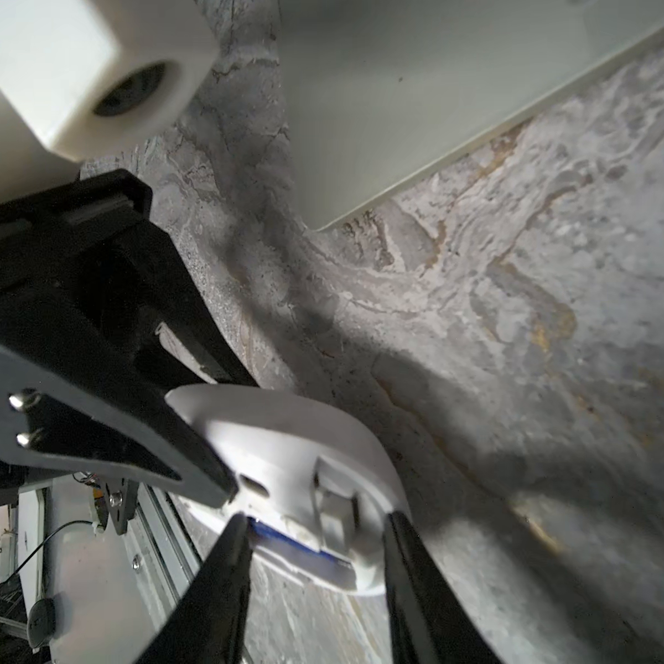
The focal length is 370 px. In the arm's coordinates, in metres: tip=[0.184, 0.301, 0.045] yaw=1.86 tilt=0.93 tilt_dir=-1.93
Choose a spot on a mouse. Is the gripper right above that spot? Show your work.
Mouse: pixel (292, 447)
Going straight down, the gripper lands at: (337, 530)
Offset right in the picture ≈ -0.009 m
Offset up in the picture ≈ 0.020 m
Picture right, in the arm's axes = (cos(yaw), sin(yaw)) = (cos(1.86), sin(1.86)) = (-0.285, 0.958)
Picture up, in the arm's axes = (-sin(yaw), cos(yaw)) = (-0.958, -0.285)
Move = offset right × picture right + offset up × picture up = -0.009 × (-0.285, 0.958) + 0.020 × (-0.958, -0.285) = (-0.017, -0.014) m
Goal = tip + move = (0.184, 0.301) + (-0.017, -0.014) = (0.167, 0.287) m
Length of the move = √((-0.017)² + (-0.014)²) = 0.022 m
Lined up (within 0.02 m)? 0.022 ≥ 0.02, so no
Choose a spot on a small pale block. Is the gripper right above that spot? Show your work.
Small pale block: pixel (335, 512)
Going straight down, the gripper lands at: (337, 530)
Offset right in the picture ≈ 0.000 m
Offset up in the picture ≈ 0.005 m
Picture right, in the arm's axes = (cos(yaw), sin(yaw)) = (cos(1.86), sin(1.86)) = (-0.285, 0.958)
Picture up, in the arm's axes = (-sin(yaw), cos(yaw)) = (-0.958, -0.285)
Move = offset right × picture right + offset up × picture up = 0.000 × (-0.285, 0.958) + 0.005 × (-0.958, -0.285) = (-0.005, -0.001) m
Goal = tip + move = (0.184, 0.301) + (-0.005, -0.001) = (0.179, 0.300) m
Length of the move = √((-0.005)² + (-0.001)²) = 0.005 m
Lined up (within 0.02 m)? 0.005 < 0.02, so yes
